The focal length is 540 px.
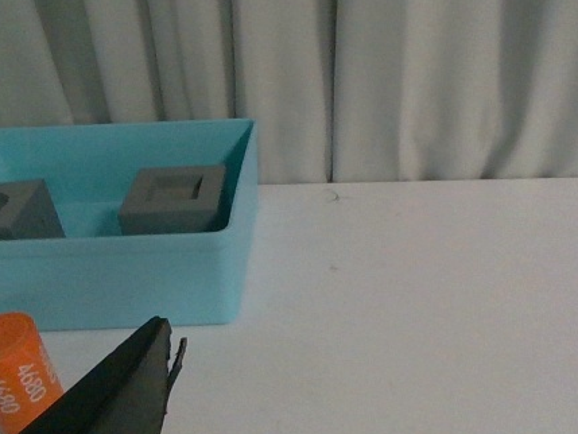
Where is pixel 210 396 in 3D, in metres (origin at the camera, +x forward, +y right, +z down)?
(0.425, -0.060, 0.140)

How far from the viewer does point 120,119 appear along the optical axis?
64.4 cm

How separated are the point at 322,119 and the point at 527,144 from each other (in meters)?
0.259

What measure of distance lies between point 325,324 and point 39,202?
306 millimetres

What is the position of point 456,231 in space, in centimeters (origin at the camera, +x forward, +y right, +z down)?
(59.3, 18.8, 1.6)

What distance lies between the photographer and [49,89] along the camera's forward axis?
0.638 metres

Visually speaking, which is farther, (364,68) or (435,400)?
(364,68)

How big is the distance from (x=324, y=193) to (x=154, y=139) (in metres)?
0.214

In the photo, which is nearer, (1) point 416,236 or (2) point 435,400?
(2) point 435,400

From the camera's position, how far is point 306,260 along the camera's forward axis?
1.847ft

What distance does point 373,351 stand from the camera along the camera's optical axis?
0.454 metres

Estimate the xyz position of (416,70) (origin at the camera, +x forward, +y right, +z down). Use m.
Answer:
(0.601, 0.146, -0.167)

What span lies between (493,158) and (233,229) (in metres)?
0.405

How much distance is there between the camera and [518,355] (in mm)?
439

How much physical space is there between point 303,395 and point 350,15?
1.259 feet

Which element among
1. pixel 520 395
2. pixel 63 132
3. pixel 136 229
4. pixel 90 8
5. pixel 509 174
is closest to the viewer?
pixel 520 395

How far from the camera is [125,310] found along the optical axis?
0.476m

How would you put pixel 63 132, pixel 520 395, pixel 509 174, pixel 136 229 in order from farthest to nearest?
pixel 509 174 → pixel 63 132 → pixel 136 229 → pixel 520 395

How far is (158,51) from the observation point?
60.1 centimetres

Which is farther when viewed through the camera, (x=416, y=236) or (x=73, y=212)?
(x=73, y=212)

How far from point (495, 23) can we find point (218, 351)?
0.450 meters

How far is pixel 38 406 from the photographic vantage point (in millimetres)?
391

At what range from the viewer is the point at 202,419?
0.408 m
